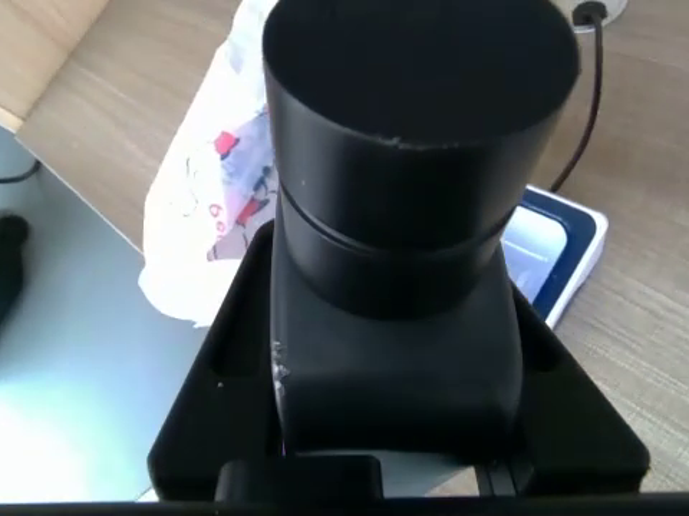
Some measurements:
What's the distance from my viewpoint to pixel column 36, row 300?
1482 mm

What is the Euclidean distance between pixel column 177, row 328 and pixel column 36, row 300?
599 mm

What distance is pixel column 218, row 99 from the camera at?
459 mm

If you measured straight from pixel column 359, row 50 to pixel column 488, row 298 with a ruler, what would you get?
45 mm

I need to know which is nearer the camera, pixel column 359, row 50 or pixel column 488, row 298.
Pixel column 359, row 50

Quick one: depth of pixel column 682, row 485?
292 mm

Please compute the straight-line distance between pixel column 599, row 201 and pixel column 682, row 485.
193 mm

